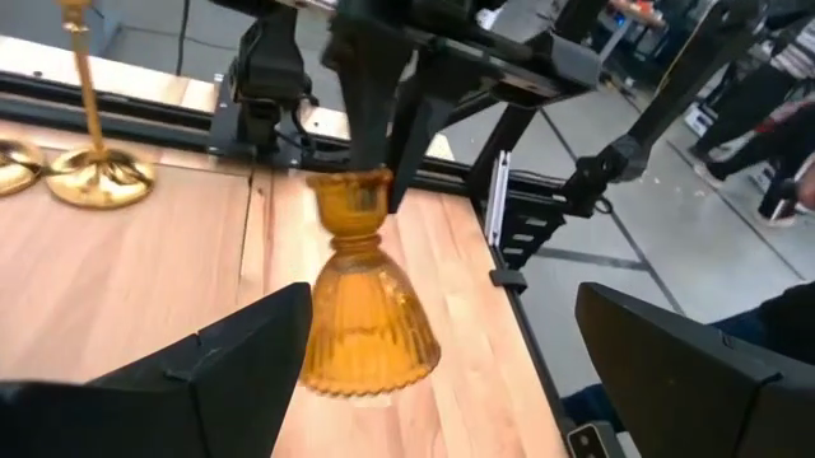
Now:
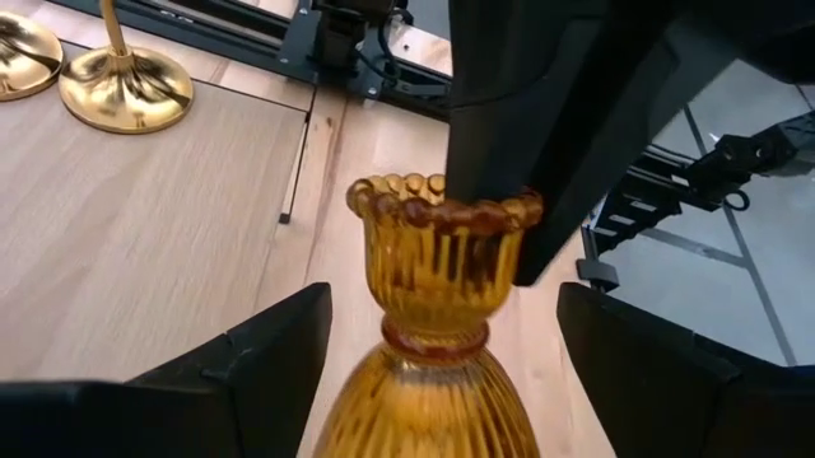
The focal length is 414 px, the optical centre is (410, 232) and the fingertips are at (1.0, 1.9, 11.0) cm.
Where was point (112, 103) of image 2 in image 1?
[92, 185]
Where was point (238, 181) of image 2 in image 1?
[204, 235]
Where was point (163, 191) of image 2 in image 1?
[144, 248]
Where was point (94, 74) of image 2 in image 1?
[75, 167]
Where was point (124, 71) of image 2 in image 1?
[101, 161]
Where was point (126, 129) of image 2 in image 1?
[107, 205]
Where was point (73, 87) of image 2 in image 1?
[60, 178]
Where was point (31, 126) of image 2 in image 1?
[27, 212]
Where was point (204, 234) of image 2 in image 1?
[184, 277]
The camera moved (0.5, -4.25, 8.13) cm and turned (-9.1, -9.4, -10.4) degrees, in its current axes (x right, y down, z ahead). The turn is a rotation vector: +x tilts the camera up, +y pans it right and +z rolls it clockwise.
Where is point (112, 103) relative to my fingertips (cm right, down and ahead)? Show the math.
In image 1: (92, 185)
Lens distortion: small
Corrected for the turn = (92, 185) rotated by (9.1, 9.4, 10.4) degrees = (197, 77)
Parallax in x = 197 − 112 = 85 px
Pixels from centre = 197 − 410 = -213 px
Depth = (focal length × move right − pixels from centre × move ahead) ÷ parallax = (414 × 0.5 − (-213) × 8.13) ÷ 85 = (207 − (-1731.69)) ÷ 85 = 1938.69 ÷ 85 = 22.8 cm
Right of the camera ≈ -16.7 cm
Down from the camera ≈ -7.2 cm
Offset = (right, down, depth) − fingertips = (-16.7, -7.2, 22.8) − (1.0, 1.9, 11.0) = (-17.7, -9.1, 11.8) cm
Would the fingertips close on that exact spot? no
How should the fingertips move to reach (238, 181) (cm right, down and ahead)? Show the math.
In image 1: (204, 235)
Lens distortion: small
Corrected for the turn = (204, 235) rotated by (9.1, 9.4, 10.4) degrees = (288, 141)
Parallax in x = 288 − 238 = 50 px
Pixels from centre = 288 − 410 = -122 px
Depth = (focal length × move right − pixels from centre × move ahead) ÷ parallax = (414 × 0.5 − (-122) × 8.13) ÷ 50 = (207 − (-991.86)) ÷ 50 = 1198.86 ÷ 50 = 24.0 cm
Right of the camera = (x − centre x) × depth ÷ focal length = (238 − 410) × 24.0 ÷ 414 = -10.0 cm
Down from the camera = (y − centre y) × depth ÷ focal length = (181 − 232) × 24.0 ÷ 414 = -3.0 cm
Offset = (right, down, depth) − fingertips = (-10.0, -3.0, 24.0) − (1.0, 1.9, 11.0) = (-11.0, -4.9, 13.0) cm
Would the fingertips close on that exact spot? no
